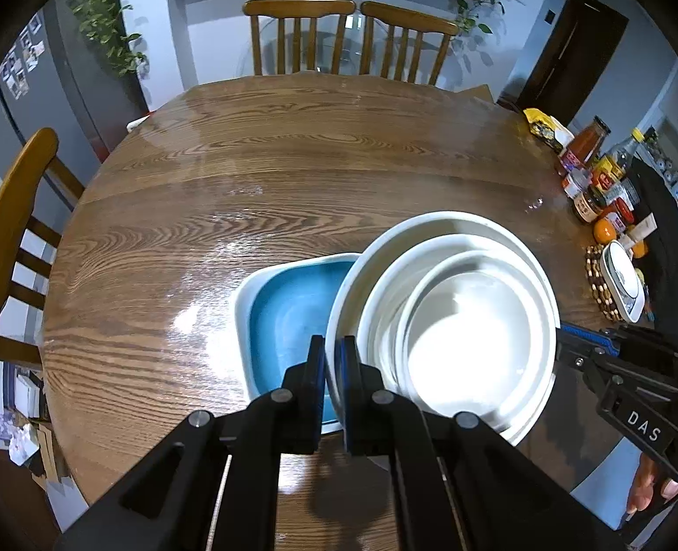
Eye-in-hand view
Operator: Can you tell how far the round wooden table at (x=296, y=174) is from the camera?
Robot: 30.7 cm
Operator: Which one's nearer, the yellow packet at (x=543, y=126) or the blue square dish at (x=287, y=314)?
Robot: The blue square dish
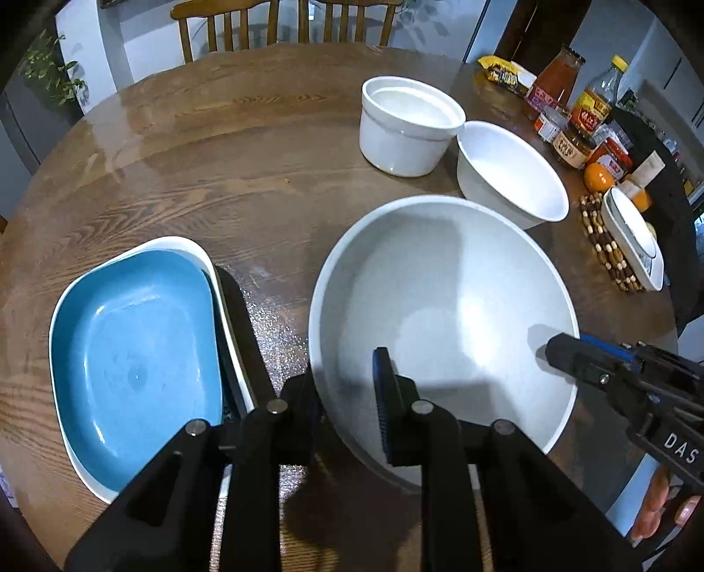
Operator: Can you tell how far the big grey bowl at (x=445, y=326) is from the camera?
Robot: 14.9 cm
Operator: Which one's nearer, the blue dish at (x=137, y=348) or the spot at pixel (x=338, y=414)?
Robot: The spot at pixel (x=338, y=414)
